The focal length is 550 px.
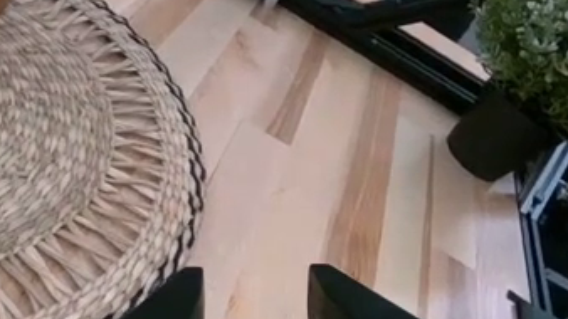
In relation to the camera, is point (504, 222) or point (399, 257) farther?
point (504, 222)

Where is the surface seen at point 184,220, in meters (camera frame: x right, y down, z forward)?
(-0.061, 0.037, 0.323)

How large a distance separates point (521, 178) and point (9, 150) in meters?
0.494

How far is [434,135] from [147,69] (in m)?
0.306

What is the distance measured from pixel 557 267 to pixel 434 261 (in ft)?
1.176

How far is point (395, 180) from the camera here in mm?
481

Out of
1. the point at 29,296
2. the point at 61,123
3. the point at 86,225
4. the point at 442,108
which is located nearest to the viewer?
the point at 29,296

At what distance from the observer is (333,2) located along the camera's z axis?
0.596 meters

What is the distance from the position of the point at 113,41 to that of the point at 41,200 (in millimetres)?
165

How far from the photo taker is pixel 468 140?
549 mm

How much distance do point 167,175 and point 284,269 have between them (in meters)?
0.096

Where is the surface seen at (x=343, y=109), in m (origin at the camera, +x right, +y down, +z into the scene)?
(0.053, -0.045, 0.518)

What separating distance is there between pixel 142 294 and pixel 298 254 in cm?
12.0

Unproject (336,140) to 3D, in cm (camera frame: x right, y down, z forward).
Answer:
(4.3, -1.6, 47.6)

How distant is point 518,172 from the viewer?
592 millimetres

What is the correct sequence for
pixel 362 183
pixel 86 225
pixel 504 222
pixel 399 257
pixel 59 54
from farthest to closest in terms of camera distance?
1. pixel 504 222
2. pixel 362 183
3. pixel 399 257
4. pixel 59 54
5. pixel 86 225

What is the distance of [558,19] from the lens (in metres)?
0.441

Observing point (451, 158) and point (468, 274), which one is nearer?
point (468, 274)

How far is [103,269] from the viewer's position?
0.275 metres

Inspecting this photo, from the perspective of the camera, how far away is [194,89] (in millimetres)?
425

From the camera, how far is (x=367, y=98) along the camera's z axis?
0.555 metres

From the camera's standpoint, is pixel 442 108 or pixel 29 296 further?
pixel 442 108

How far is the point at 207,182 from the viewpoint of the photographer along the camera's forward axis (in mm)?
364
